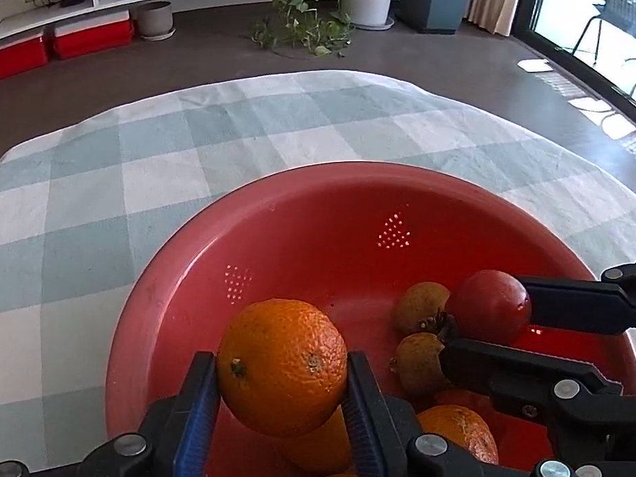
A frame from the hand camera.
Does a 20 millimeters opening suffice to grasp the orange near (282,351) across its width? Nope.
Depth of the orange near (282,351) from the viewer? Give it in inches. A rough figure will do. About 4 inches.
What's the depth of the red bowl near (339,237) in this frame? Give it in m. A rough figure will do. About 0.19 meters.
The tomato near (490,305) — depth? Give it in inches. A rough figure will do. About 5 inches.
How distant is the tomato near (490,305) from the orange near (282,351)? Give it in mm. About 73 millimeters.
